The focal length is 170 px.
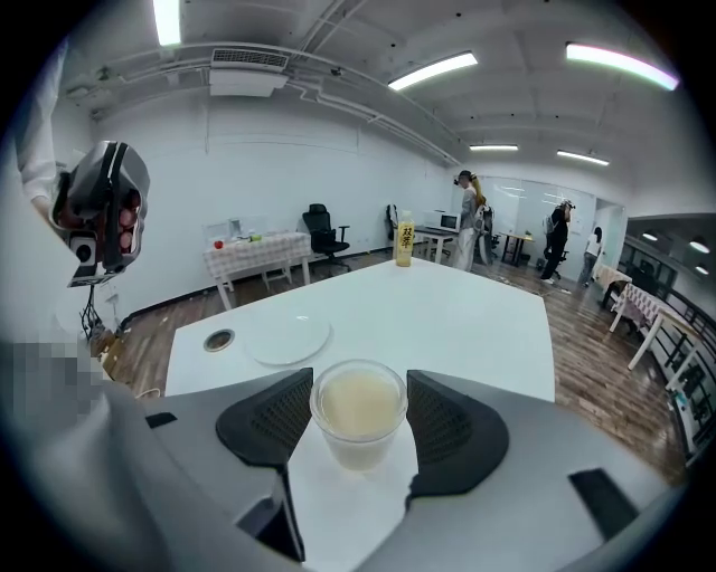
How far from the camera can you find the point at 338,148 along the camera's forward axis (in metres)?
2.429

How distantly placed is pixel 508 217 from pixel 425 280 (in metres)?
5.360

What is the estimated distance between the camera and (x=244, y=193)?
189.9 centimetres

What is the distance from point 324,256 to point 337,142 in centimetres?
208.8

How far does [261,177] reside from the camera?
194.4cm

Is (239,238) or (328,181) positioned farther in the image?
(328,181)

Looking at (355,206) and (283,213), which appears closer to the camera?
(283,213)

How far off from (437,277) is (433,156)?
5.450m

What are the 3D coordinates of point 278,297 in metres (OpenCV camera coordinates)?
(-0.209, 0.024, 0.410)

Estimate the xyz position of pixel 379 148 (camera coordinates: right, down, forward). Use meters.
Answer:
(0.426, -2.920, 2.896)

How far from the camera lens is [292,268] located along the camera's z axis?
2.797 meters

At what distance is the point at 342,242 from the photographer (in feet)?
8.781

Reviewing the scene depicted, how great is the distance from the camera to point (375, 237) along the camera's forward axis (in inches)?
146.71

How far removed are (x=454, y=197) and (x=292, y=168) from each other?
503.9 centimetres

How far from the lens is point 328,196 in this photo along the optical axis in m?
2.694

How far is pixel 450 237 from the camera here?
1916 mm

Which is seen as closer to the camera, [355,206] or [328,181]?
[328,181]

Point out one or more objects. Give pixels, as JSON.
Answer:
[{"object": "cup", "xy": [358, 409]}]
